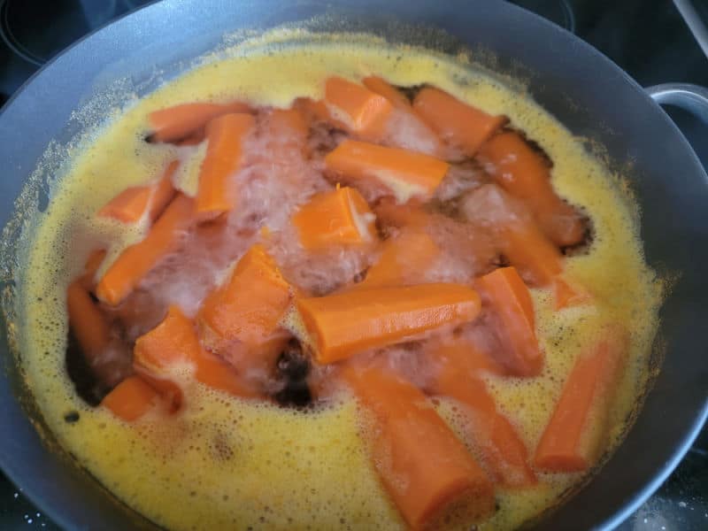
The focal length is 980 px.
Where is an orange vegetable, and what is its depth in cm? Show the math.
Location: (382, 317)
Endpoints: (308, 329), (478, 299)
Size in pixels = sqrt((478 - 308)^2 + (329 - 299)^2) = 173 px
Physical size: about 8.0 cm
Distance = focal length * physical size / size in pixels = 980 * 8.0 / 173 = 45.3 cm
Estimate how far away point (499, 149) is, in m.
0.551
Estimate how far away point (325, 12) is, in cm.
58.9
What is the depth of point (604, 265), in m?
0.513
